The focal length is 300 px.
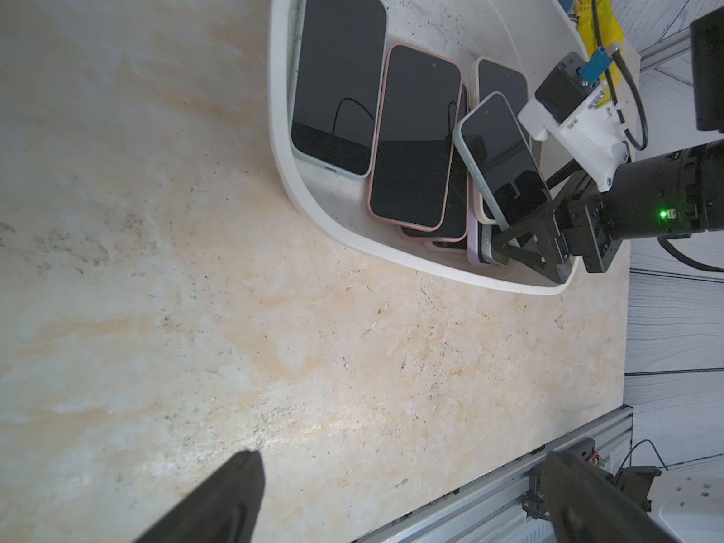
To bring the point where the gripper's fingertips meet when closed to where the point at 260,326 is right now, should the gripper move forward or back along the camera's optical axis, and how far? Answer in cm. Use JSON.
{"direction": "forward", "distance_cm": 14.6}

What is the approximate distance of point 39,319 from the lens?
0.18 m

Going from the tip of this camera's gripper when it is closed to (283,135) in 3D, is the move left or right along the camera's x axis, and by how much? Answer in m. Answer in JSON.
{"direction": "left", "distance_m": 0.050}

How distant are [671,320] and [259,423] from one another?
0.78 metres

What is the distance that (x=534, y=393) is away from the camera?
416 millimetres

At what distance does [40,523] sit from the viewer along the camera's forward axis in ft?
0.60

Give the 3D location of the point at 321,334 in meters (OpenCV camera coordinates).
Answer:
(-0.033, 0.051, 0.261)

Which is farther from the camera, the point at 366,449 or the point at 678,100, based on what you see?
the point at 678,100

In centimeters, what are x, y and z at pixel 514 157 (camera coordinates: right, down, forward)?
(15.0, -10.4, 28.8)

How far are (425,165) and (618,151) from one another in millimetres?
150

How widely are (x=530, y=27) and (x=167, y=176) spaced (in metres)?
0.39

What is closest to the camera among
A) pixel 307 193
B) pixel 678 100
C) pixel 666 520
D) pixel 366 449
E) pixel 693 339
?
pixel 307 193

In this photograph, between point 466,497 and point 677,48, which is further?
point 677,48

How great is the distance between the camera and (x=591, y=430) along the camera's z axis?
1.638 ft

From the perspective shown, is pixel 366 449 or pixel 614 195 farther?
pixel 366 449

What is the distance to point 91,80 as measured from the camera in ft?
0.64

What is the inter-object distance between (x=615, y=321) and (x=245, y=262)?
687 mm

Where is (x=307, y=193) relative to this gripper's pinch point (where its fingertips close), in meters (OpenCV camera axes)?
(-0.039, -0.095, 0.083)

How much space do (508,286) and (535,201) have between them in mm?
91

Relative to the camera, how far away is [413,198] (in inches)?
11.11

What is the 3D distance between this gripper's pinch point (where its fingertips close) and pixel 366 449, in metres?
0.21

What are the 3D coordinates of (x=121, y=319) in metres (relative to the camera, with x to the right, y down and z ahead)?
(-0.146, 0.028, 0.200)

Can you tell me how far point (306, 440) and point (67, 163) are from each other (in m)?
0.23

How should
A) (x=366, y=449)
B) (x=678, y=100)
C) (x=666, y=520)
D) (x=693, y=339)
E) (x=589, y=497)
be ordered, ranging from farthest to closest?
1. (x=678, y=100)
2. (x=693, y=339)
3. (x=666, y=520)
4. (x=366, y=449)
5. (x=589, y=497)

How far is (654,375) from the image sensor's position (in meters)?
0.57

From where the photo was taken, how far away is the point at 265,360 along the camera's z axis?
9.42 inches

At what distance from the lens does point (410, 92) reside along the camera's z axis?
0.919 ft
